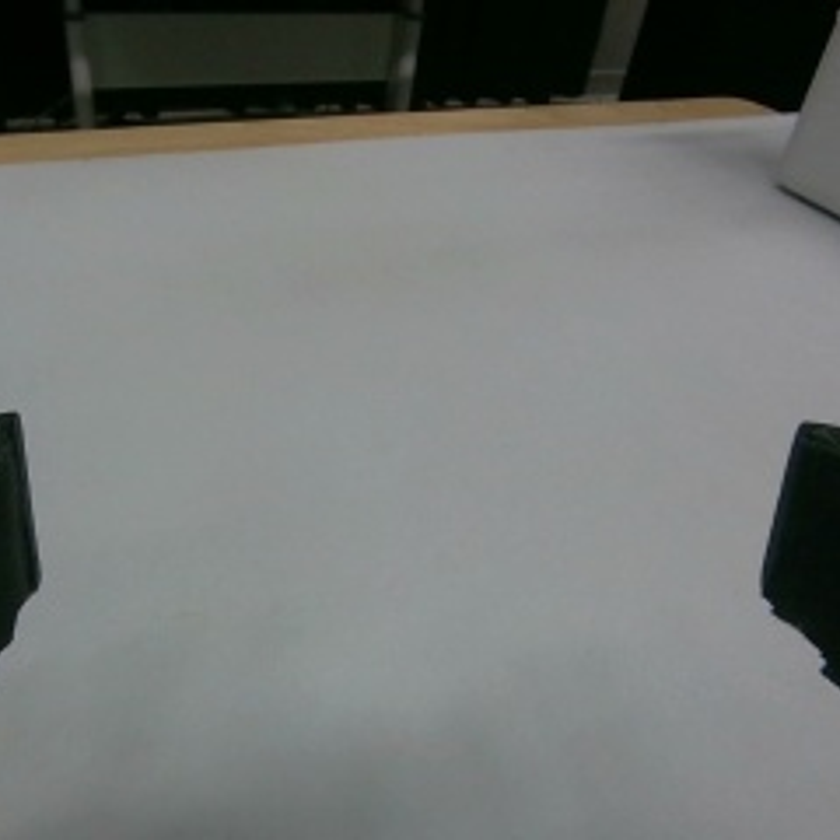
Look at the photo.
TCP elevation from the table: 8.3 cm
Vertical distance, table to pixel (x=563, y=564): 0.0 cm
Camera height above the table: 16.0 cm
